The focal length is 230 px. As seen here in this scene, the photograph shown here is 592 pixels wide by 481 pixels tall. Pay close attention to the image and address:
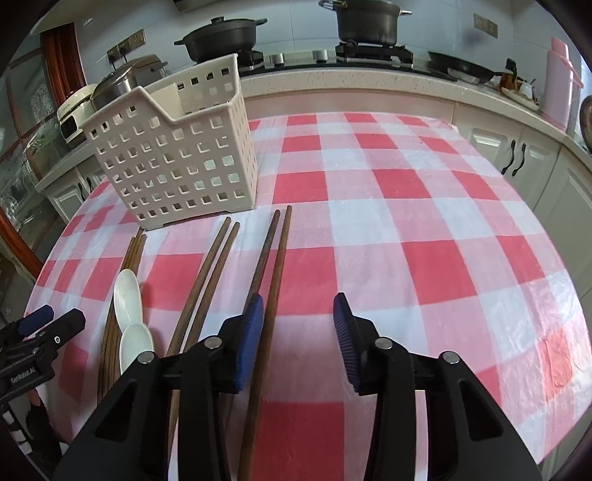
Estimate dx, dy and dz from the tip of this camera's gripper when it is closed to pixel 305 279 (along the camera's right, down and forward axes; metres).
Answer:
(0.005, -0.011, 0.036)

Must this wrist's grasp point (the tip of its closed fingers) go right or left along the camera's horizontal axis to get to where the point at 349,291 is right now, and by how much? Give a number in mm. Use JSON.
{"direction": "right", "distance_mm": 35}

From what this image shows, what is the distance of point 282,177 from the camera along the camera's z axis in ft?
0.84

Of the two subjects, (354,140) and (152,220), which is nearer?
(152,220)

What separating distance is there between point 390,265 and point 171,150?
20.0 centimetres

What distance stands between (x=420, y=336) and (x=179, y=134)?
230 mm

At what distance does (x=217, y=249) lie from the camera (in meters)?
0.19

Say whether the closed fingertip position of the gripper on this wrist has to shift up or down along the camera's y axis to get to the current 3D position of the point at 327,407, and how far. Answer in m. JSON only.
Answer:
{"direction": "down", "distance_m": 0.056}

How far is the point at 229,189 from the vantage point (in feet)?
0.66

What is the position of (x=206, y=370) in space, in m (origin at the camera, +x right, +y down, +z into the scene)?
(-0.030, 0.041, 0.063)

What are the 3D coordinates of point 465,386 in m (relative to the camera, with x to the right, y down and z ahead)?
(0.057, 0.049, 0.051)

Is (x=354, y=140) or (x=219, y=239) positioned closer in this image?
(x=219, y=239)

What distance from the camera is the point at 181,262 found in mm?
188

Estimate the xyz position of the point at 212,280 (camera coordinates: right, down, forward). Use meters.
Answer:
(-0.067, 0.028, 0.171)

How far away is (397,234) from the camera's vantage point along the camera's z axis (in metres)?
0.18

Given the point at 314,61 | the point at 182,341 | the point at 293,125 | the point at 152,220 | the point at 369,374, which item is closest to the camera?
the point at 369,374

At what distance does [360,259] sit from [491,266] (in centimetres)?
12.5

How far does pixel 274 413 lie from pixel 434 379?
91 millimetres

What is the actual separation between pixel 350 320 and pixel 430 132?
1.314 ft

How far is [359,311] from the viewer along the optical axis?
0.470ft

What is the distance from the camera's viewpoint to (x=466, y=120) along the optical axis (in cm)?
39.0

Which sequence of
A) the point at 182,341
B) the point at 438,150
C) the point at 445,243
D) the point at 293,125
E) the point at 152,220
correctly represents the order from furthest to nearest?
the point at 293,125 → the point at 438,150 → the point at 152,220 → the point at 445,243 → the point at 182,341

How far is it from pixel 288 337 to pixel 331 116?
407 mm

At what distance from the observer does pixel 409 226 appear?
18.7 cm

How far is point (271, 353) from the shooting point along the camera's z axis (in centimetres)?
13.1

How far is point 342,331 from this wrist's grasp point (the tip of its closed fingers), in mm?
33
